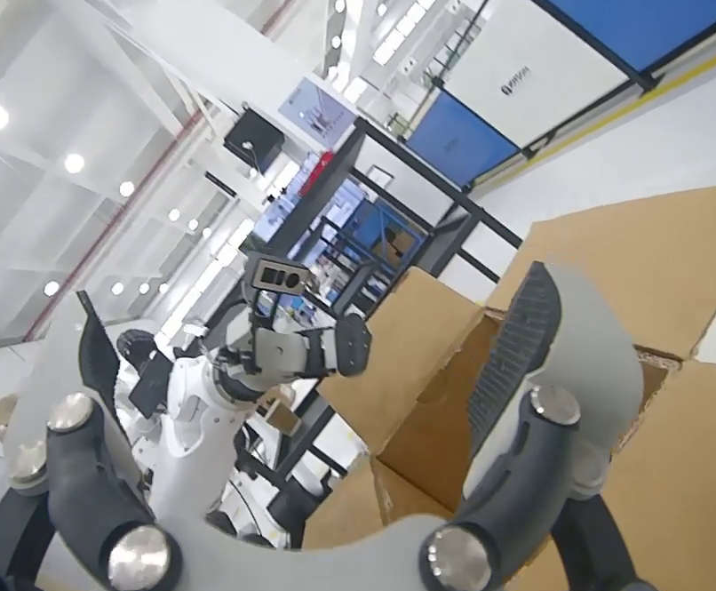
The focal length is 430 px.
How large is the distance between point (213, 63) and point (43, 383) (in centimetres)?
434.1

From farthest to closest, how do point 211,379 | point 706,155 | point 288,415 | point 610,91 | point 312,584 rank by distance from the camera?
1. point 610,91
2. point 706,155
3. point 288,415
4. point 211,379
5. point 312,584

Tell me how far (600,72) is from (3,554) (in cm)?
324.0

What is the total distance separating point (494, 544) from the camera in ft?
0.214

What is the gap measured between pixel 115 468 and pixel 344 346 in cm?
32.9

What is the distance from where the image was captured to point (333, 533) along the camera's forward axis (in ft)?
1.576

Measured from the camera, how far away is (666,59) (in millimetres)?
2282

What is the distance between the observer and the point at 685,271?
0.897 ft

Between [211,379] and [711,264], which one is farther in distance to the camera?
[211,379]

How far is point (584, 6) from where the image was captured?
227.1cm

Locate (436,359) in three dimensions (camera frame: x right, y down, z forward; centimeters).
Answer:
(9.1, 8.1, 54.6)

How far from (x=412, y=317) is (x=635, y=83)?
2.766 meters

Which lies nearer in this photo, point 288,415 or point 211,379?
point 211,379

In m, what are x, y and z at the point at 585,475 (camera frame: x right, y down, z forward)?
(0.041, 0.033, 0.085)

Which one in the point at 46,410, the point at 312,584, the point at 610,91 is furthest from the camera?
the point at 610,91

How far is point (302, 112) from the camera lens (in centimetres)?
356.8

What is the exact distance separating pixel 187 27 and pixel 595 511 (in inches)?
182.24

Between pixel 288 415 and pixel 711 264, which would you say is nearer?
pixel 711 264

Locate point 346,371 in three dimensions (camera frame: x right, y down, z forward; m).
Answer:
(-0.013, 0.072, 0.401)

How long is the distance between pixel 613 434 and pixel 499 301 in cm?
42.8

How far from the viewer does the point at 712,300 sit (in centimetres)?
24.4

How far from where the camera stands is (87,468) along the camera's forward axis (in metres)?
0.071

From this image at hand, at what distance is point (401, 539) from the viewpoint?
6.6cm
